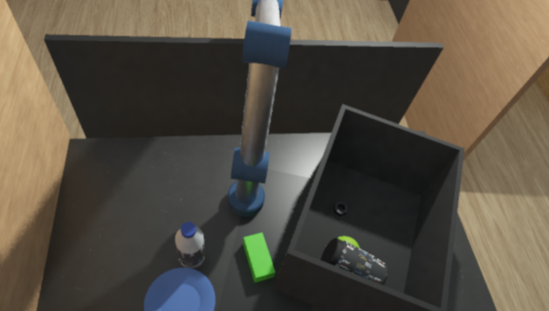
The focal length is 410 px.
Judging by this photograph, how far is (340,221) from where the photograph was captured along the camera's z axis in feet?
3.406

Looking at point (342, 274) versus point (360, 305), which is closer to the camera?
point (342, 274)

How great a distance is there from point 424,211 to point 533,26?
0.775 m

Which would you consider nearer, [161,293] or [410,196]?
[161,293]

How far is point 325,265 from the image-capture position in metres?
0.741

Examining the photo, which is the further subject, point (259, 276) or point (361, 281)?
point (259, 276)

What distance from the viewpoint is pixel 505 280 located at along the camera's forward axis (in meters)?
1.720

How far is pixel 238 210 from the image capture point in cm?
99.1

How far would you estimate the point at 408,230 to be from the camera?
1047 mm

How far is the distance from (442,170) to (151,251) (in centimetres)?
72.4

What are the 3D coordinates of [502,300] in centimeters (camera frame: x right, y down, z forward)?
(94.1, 59.7, 167.0)

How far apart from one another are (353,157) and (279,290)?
0.398 meters

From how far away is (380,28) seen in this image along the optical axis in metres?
2.598

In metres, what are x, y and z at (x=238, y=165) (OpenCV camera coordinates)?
(-0.076, 0.021, 0.870)

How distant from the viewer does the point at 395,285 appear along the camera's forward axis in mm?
960

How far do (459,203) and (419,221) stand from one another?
3.313ft

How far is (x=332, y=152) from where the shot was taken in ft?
3.627

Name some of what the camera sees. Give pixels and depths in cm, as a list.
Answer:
- jar [354,260]: 83.4 cm
- plate [179,303]: 88.0 cm
- block [258,257]: 92.7 cm
- bottle [190,245]: 83.8 cm
